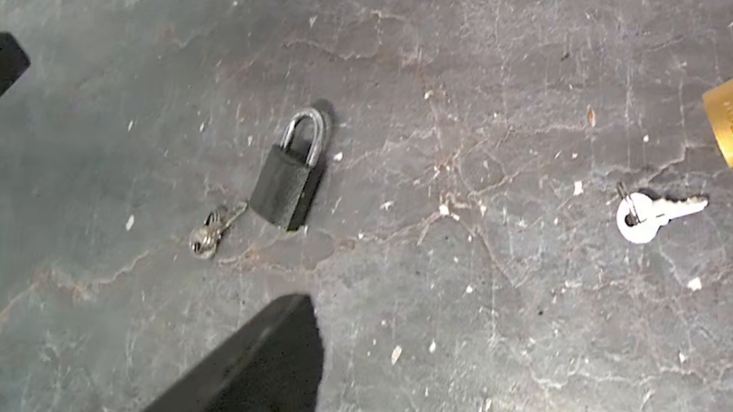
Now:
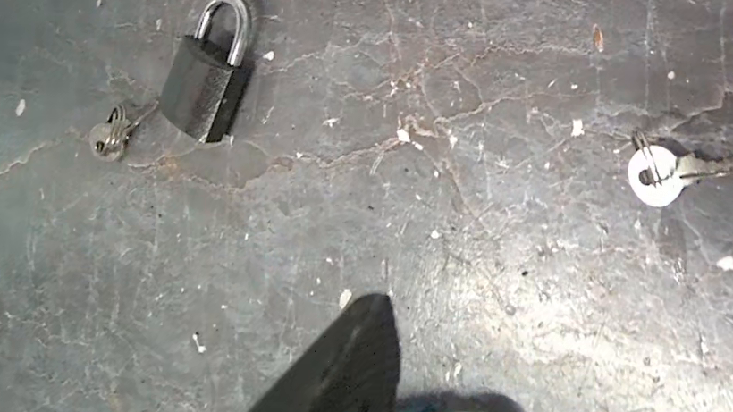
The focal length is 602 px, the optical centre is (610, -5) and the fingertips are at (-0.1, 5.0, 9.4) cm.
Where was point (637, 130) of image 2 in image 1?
[623, 184]
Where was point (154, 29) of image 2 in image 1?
[246, 145]
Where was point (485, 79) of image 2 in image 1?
[507, 157]
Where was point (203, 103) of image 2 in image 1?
[285, 195]
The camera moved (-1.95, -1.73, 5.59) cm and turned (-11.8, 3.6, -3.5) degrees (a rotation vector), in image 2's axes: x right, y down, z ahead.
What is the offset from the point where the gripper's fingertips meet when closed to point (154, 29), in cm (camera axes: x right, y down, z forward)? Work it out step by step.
Match in image 1: (246, 145)
Lens distortion: small
Without the rotation = (246, 145) rotated by (11.8, -3.6, 3.5) degrees = (198, -2)
Parallax in x = 198 − 154 = 44 px
Pixels from centre = 198 − 610 = -412 px
Depth = (focal length × move right − pixels from centre × move ahead) / parallax = (602 × (-1.95) − (-412) × 5.59) / 44 = (-1173.9 − (-2303.08)) / 44 = 1129.18 / 44 = 25.7 cm
Right of the camera = (x − centre x) × depth / focal length = (154 − 610) × 25.7 / 602 = -19.5 cm
Down from the camera = (y − centre y) × depth / focal length = (29 − (-5)) × 25.7 / 602 = 1.5 cm
From the fingertips = (right, down, depth) − fingertips = (-19.5, 1.5, 25.7) − (-0.1, 5.0, 9.4) = (-19.4, -3.5, 16.3) cm
Would the fingertips close on that exact spot? no
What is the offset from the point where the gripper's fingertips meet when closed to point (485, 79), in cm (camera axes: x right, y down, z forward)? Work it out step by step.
Match in image 1: (507, 157)
Lens distortion: small, but non-square pixels can throw off triangulation
Depth ≈ 19.0 cm
Right of the camera ≈ -3.9 cm
Down from the camera ≈ 2.5 cm
From the fingertips = (right, down, depth) − fingertips = (-3.9, 2.5, 19.0) − (-0.1, 5.0, 9.4) = (-3.8, -2.5, 9.6) cm
Would the fingertips close on that exact spot? no
